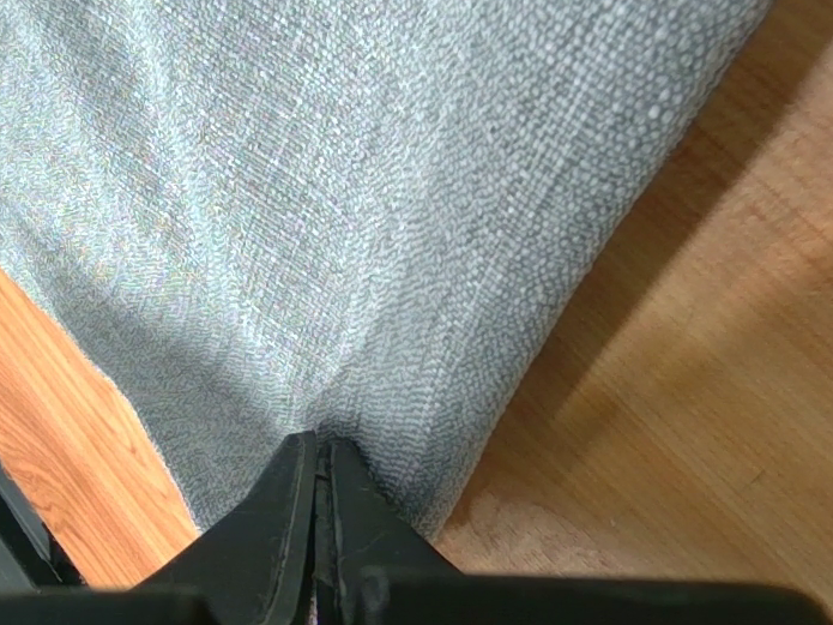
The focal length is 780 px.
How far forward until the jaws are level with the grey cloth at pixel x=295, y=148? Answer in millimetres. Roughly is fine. 32 mm
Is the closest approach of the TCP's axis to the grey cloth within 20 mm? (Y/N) N
